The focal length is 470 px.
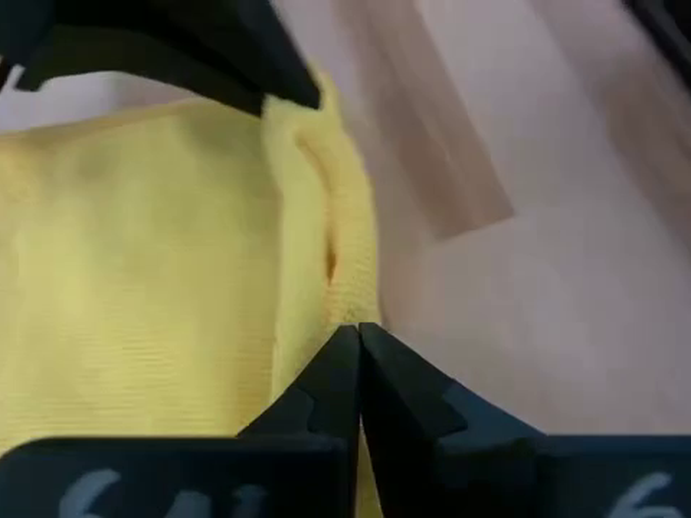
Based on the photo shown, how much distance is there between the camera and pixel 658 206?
13.5 cm

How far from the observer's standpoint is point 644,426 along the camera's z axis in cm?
11.6

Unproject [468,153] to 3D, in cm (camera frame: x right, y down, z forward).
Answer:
(3.9, -3.4, 15.3)

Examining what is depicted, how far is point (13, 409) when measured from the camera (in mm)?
150

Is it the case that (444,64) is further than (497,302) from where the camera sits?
Yes

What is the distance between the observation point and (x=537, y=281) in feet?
0.44

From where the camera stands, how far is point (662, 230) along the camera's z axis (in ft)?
0.43

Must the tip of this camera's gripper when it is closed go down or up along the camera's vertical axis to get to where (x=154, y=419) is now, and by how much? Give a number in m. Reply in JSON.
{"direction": "down", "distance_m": 0.029}

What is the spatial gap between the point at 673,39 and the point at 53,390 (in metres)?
0.22

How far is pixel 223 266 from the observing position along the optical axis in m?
0.15

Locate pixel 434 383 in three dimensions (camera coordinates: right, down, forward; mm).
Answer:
(14, 20, 74)

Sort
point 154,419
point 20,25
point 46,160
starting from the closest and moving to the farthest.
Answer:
1. point 20,25
2. point 154,419
3. point 46,160

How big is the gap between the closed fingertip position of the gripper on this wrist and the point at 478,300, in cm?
4.5

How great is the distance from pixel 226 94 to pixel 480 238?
0.293 ft

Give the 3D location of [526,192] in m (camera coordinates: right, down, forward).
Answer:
(0.054, -0.020, 0.145)

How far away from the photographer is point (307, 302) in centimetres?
12.1

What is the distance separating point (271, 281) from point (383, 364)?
7.2cm

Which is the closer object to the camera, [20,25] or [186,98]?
[20,25]

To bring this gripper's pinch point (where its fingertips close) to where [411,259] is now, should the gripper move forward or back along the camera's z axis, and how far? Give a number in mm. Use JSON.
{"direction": "forward", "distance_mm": 35}

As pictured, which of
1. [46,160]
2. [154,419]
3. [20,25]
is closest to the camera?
[20,25]

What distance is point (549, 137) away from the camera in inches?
5.89

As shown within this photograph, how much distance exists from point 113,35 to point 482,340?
5.16 inches

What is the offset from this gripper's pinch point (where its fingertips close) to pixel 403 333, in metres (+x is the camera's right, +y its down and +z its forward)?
(0.015, 0.001, 0.028)

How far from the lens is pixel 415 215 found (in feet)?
0.49

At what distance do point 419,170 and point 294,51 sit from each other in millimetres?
54

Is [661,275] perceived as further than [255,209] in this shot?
No

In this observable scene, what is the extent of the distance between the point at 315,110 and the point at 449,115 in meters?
0.05
